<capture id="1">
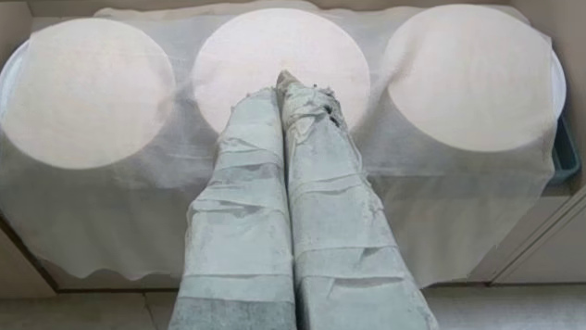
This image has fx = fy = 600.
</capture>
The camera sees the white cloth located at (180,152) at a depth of 77.7 cm.
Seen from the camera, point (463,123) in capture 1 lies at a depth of 80.9 cm.
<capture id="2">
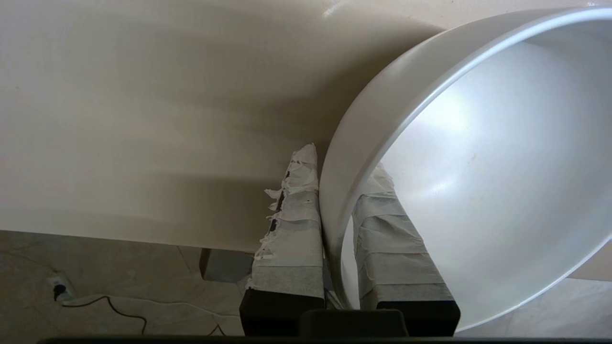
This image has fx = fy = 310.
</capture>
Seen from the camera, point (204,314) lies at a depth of 158.0 cm.
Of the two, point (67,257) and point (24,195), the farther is point (67,257).
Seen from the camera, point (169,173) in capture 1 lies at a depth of 76.8 cm.
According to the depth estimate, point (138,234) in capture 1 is 85.1 cm from the camera.
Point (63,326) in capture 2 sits 150.0 cm from the camera.
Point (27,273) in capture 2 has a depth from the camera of 129.7 cm.
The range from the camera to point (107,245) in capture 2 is 127.3 cm.
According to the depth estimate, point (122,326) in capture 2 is 155.1 cm from the camera.
